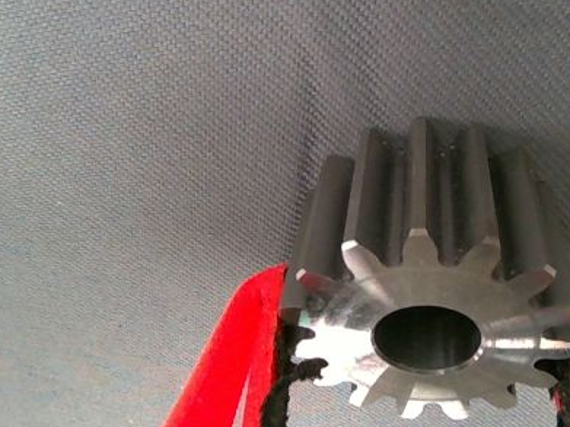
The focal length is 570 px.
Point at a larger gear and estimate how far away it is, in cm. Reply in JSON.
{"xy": [448, 298], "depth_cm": 7.2}
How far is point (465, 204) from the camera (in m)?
0.07
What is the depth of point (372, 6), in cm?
7.9
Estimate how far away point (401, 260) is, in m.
0.07
